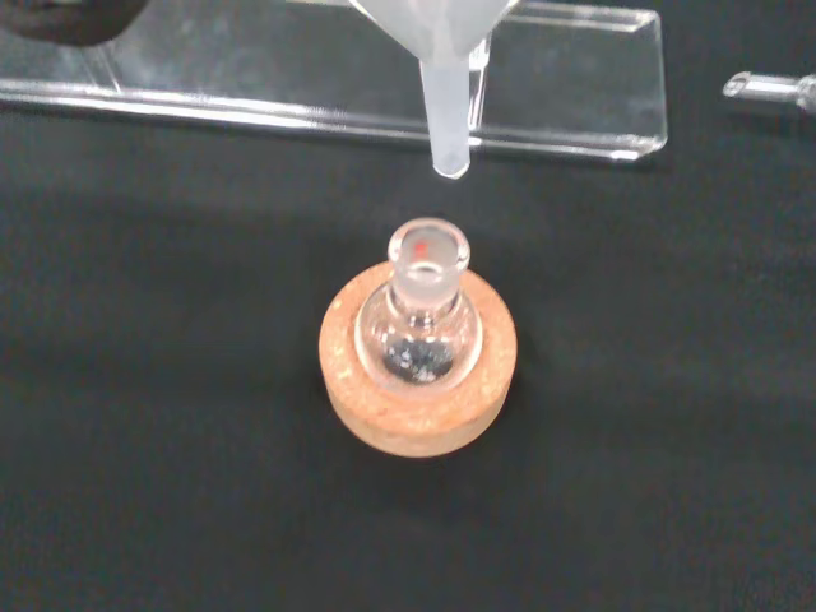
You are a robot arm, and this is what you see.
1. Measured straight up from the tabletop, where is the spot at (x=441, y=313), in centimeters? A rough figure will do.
6
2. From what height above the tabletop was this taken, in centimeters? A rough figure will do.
30
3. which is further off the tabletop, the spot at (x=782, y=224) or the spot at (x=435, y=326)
spot at (x=435, y=326)
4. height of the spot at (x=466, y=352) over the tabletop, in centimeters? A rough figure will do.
3
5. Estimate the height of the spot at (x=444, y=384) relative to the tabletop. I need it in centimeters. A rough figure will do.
3
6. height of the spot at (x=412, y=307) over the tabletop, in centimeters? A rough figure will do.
6
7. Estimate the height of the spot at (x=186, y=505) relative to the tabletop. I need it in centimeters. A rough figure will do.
0
